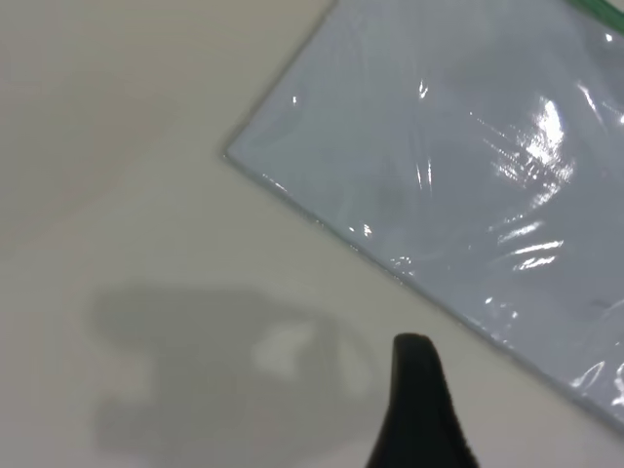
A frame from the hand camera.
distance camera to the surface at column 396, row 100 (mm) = 377
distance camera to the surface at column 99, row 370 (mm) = 329
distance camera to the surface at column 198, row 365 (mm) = 337
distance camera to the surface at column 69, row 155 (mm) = 344
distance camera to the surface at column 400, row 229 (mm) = 365
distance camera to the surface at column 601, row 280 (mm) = 379
